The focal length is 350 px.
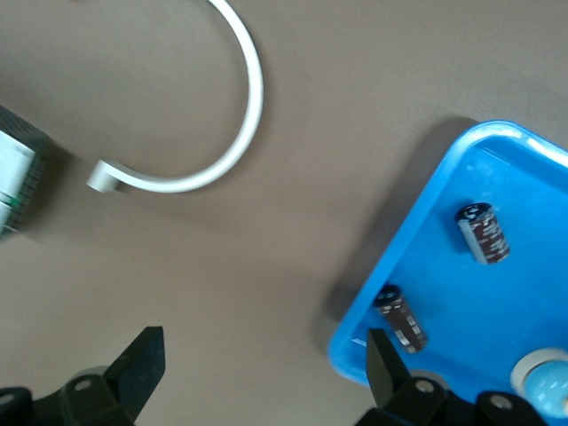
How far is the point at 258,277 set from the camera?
0.333 meters

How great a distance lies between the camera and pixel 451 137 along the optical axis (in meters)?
0.290

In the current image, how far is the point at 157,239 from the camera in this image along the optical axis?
0.322 metres

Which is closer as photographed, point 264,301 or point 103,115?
point 103,115

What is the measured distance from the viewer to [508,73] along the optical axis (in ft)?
0.897

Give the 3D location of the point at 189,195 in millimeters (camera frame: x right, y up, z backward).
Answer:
(-87, 19, -308)

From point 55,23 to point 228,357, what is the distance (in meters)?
0.337

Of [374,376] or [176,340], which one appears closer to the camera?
[374,376]

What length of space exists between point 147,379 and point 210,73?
0.752 ft

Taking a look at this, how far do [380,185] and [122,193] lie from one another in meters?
0.231

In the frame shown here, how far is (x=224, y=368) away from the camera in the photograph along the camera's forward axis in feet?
1.210

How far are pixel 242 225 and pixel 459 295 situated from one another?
0.221 metres

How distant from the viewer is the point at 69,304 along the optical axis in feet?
1.136

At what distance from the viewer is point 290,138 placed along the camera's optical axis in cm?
29.1

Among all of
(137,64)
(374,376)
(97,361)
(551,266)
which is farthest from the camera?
(97,361)

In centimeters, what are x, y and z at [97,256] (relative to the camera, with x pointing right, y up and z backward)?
(-18.2, -3.8, -32.8)

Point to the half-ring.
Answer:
(240, 133)

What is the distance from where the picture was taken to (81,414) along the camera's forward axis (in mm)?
88
